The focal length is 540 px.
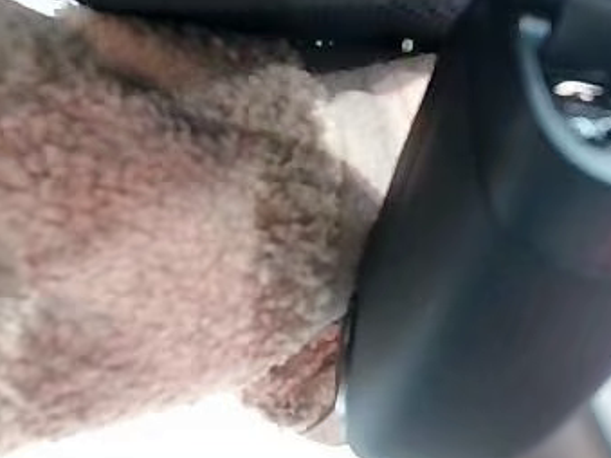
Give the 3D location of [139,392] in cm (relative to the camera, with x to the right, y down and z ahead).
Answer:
(-2.3, 2.2, 8.0)

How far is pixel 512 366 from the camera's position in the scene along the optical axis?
0.064m

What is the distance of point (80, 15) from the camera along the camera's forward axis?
2.65 inches

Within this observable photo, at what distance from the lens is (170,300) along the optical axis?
0.245 ft

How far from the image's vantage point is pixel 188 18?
6.6 cm

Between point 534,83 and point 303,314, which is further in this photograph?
point 303,314

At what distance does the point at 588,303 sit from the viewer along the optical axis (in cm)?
5.6

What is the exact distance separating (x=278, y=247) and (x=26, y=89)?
36 mm

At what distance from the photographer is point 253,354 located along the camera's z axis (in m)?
0.077

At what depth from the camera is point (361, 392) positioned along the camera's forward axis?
0.075 meters

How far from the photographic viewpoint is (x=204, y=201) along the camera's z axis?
6.9cm

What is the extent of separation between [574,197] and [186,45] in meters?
0.048

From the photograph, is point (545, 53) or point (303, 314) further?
point (303, 314)

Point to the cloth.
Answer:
(2,264)

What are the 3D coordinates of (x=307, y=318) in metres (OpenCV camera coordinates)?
(0.000, 0.012, 0.076)

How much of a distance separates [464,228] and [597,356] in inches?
0.89
